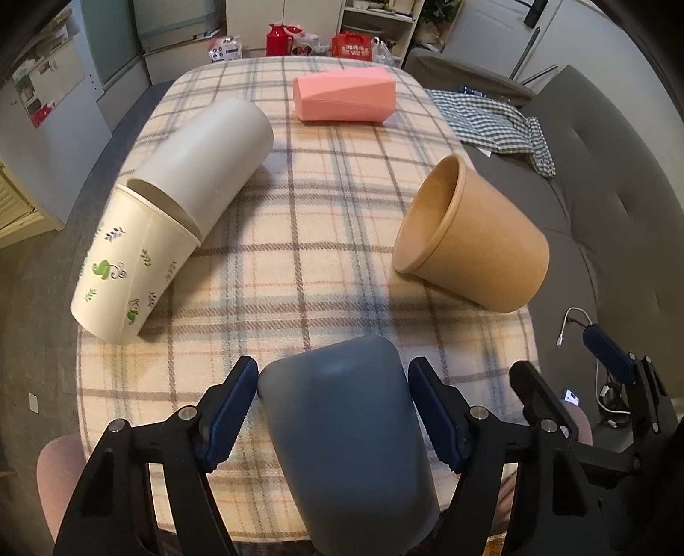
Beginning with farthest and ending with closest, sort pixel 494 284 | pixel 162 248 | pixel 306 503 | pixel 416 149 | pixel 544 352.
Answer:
pixel 544 352 > pixel 416 149 > pixel 494 284 > pixel 162 248 > pixel 306 503

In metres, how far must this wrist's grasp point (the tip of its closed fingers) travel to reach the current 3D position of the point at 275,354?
0.047

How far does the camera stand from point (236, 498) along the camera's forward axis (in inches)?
4.84

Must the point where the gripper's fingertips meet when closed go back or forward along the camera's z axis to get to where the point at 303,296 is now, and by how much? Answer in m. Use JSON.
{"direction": "forward", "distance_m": 0.045}

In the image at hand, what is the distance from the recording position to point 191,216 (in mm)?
131

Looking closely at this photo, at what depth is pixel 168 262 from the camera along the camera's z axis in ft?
0.420

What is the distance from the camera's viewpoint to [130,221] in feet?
0.341

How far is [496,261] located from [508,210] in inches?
1.35

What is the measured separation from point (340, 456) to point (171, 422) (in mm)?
60

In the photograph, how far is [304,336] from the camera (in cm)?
16.7

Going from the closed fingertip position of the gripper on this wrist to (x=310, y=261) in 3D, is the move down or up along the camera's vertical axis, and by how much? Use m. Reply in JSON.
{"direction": "up", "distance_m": 0.057}

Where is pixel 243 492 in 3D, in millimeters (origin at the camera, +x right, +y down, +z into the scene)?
(-57, 128, 125)

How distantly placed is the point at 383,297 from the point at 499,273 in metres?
0.082

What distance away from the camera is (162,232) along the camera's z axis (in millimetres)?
116

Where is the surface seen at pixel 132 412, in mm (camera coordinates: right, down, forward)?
(-139, 83, 129)

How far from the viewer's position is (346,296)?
179mm

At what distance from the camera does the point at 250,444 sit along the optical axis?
0.454ft

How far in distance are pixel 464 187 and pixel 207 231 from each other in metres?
0.157

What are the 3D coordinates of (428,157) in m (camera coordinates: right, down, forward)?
(0.104, -0.146, 0.244)

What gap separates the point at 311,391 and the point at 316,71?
0.414 m

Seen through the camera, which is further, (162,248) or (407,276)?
(407,276)

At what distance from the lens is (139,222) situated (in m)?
0.106

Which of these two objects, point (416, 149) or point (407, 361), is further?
point (416, 149)

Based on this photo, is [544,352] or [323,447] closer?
[323,447]

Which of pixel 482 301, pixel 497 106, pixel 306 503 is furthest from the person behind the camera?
pixel 497 106

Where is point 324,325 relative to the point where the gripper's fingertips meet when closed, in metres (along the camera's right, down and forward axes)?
(-0.005, -0.014, 0.041)

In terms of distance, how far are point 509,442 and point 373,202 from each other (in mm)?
195
